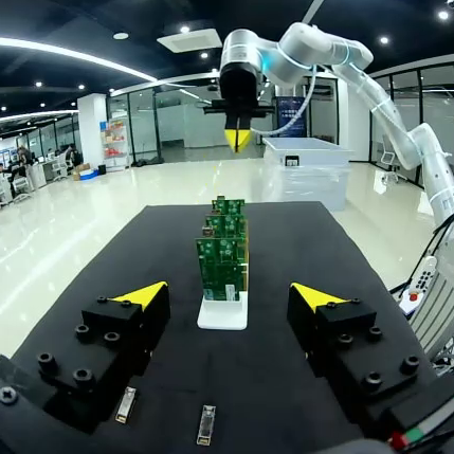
* **the module at pixel (222, 247) width across:** 69 millimeters
* **the module at pixel (222, 247) z distance from camera:** 298 millimeters
* **the white holder at pixel (219, 315) camera depth:** 335 millimeters
